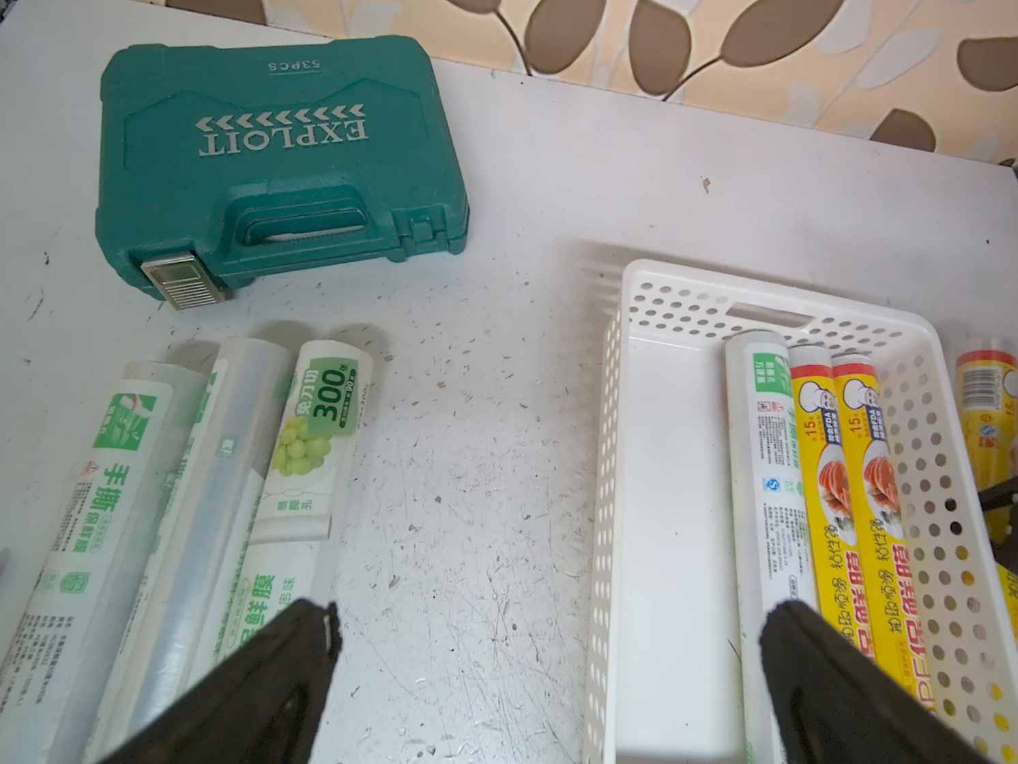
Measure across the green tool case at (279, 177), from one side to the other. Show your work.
Physical size ≈ 18.2 cm
Opposite edges: (275, 47), (283, 271)
Apparent size = √((283 - 275)² + (271 - 47)²) = 224 px
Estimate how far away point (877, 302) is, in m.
0.460
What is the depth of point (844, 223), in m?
0.494
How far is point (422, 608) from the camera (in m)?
0.298
